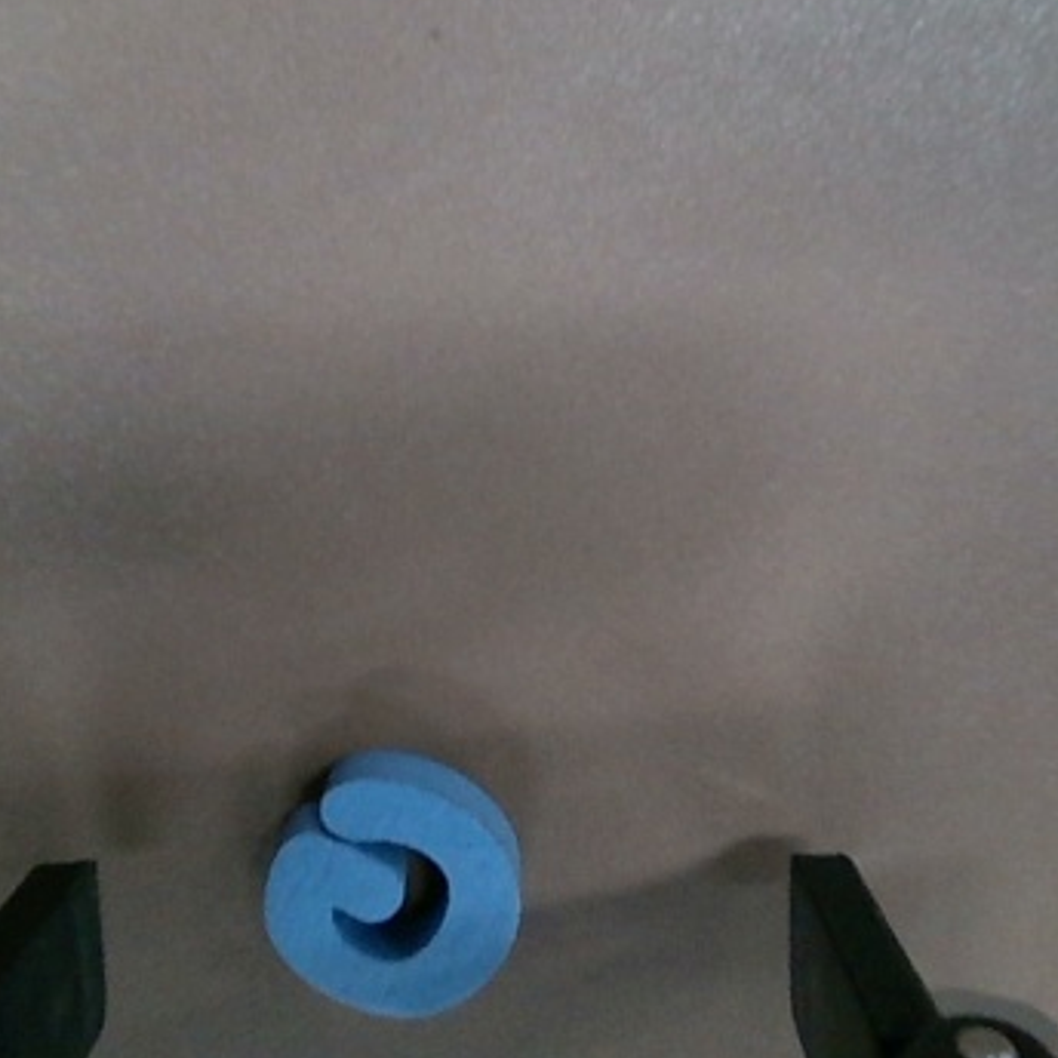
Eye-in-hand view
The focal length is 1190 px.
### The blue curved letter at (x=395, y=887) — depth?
approximately 5.8 inches

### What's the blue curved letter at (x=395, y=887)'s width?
approximately 1.2 inches

